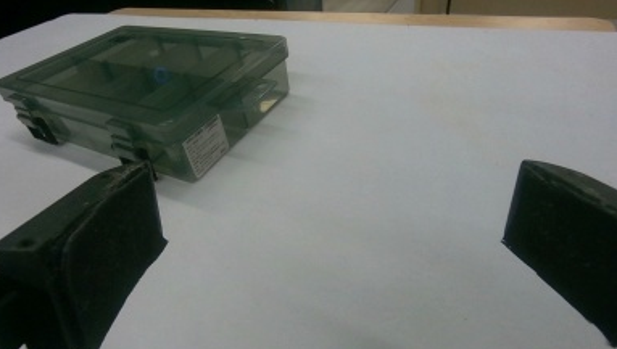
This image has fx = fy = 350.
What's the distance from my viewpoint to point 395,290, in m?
Approximately 0.150 m.
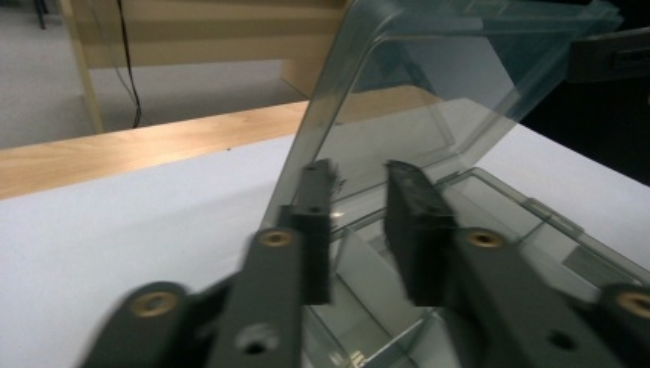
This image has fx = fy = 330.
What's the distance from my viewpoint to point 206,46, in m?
Approximately 1.366 m.
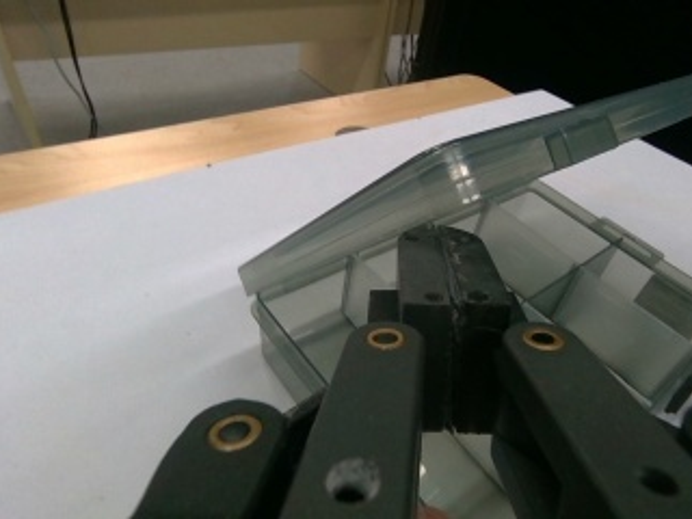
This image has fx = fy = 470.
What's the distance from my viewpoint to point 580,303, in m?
Approximately 0.231 m.
